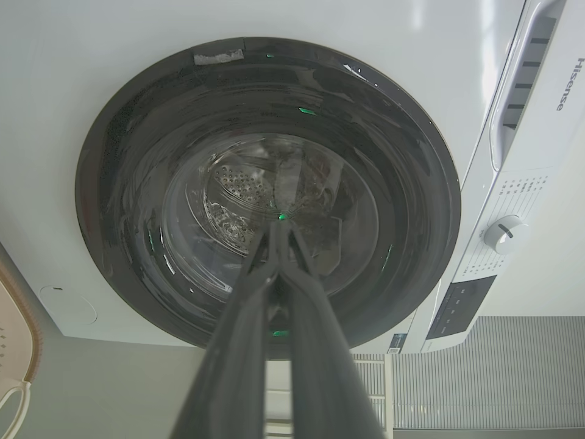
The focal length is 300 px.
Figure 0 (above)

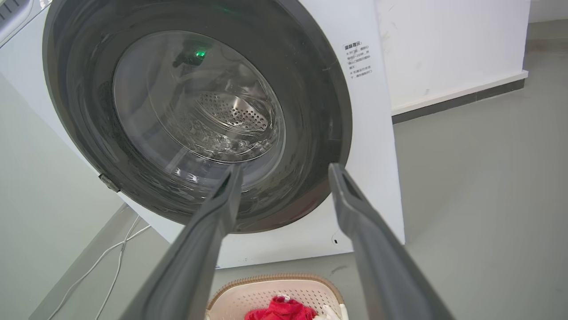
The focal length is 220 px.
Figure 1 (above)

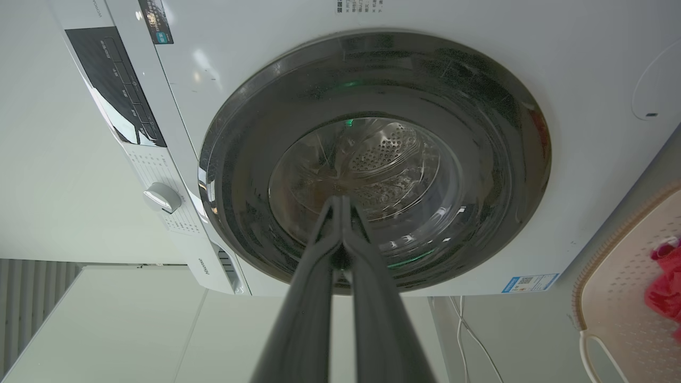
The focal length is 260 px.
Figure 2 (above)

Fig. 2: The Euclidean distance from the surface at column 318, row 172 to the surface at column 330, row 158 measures 33 mm.
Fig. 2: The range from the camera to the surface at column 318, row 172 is 439 mm.
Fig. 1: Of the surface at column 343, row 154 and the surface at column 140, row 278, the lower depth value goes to the surface at column 343, row 154.
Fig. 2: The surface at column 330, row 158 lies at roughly 422 mm from the camera.
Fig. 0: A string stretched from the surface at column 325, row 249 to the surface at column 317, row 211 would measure 68 mm.
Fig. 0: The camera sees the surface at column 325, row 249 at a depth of 488 mm.
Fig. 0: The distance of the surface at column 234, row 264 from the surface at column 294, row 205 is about 152 mm.
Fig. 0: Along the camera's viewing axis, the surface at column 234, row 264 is 514 mm out.
